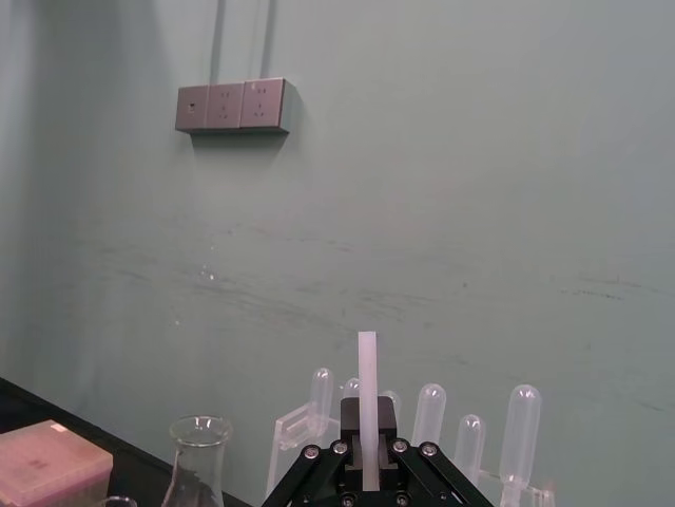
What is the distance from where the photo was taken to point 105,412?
0.994 meters

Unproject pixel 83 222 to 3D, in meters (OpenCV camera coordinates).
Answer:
(-0.659, -0.097, 1.051)

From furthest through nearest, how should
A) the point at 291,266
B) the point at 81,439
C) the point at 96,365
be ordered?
the point at 96,365 → the point at 291,266 → the point at 81,439

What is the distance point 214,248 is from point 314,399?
2.101 ft

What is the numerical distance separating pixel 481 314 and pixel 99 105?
1030 mm

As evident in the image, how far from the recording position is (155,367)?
917 mm

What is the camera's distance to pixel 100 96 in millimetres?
1033

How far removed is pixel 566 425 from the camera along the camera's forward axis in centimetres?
55.0

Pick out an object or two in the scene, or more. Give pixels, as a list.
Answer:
- stirring rod (366,397)

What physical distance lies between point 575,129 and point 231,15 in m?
0.690

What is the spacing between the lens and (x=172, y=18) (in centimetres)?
92.0

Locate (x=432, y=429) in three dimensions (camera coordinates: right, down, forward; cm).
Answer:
(4.9, 9.0, 22.1)

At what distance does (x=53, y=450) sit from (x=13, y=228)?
108.0cm

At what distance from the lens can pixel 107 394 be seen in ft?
3.258

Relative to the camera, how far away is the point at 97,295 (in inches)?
40.12

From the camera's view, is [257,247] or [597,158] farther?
[257,247]

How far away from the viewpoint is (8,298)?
1.211 metres

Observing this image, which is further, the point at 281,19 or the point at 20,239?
the point at 20,239
